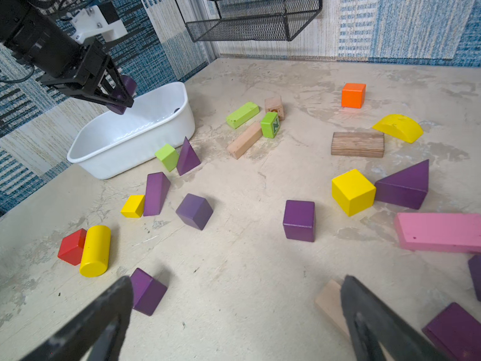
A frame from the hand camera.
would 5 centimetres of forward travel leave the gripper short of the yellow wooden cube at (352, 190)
yes
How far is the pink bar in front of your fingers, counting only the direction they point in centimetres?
8.2 centimetres
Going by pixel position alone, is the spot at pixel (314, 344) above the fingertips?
no
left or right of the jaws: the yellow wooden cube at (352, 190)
right
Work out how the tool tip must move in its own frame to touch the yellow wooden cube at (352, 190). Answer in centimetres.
11.7 centimetres right; 2.5 centimetres down; 12.4 centimetres forward
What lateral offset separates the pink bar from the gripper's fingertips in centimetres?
16.9 centimetres right
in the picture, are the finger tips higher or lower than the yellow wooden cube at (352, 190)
lower
